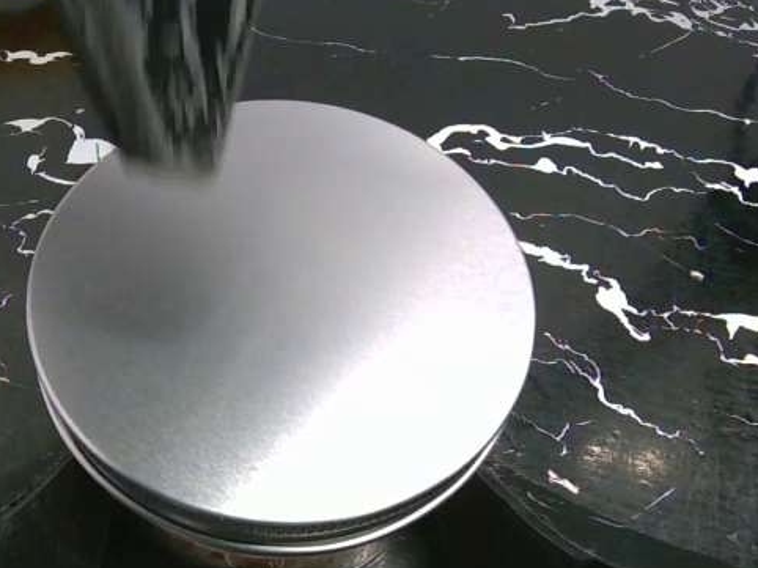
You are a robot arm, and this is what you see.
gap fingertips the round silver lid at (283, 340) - 6 centimetres.
